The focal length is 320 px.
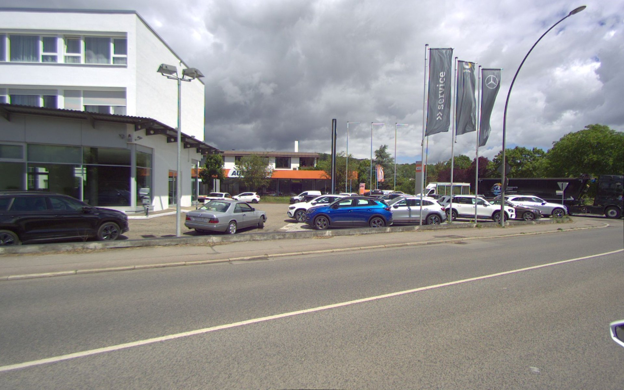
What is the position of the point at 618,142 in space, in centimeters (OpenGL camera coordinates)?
(3469, 599, -3647)

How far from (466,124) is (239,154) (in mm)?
33726

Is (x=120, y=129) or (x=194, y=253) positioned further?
(x=120, y=129)

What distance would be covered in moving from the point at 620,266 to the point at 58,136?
2289cm

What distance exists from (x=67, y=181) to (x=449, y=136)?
29.3 metres

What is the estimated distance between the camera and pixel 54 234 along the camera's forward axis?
30.7 ft

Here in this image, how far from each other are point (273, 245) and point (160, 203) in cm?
1567

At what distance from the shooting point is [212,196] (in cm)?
2600

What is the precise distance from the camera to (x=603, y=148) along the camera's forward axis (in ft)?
124

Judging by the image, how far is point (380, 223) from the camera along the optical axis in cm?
1540

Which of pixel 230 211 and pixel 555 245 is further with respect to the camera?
pixel 230 211

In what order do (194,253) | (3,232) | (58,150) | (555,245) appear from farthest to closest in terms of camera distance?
(58,150) > (555,245) > (3,232) > (194,253)

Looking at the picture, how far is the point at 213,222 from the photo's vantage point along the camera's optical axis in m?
12.5

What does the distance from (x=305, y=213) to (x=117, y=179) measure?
36.6ft

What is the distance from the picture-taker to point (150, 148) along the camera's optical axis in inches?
810

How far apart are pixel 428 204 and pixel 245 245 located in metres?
11.6

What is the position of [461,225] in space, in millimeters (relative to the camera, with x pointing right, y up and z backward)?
(7203, -1315, -15728)

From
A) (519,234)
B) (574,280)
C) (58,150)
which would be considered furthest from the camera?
(58,150)

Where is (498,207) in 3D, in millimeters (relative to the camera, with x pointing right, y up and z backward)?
(10159, -558, -17631)

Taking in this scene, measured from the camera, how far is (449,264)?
728 cm

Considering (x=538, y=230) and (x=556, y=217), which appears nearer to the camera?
(x=538, y=230)

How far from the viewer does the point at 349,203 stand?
1549 cm

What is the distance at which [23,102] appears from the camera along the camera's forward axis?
15025 mm
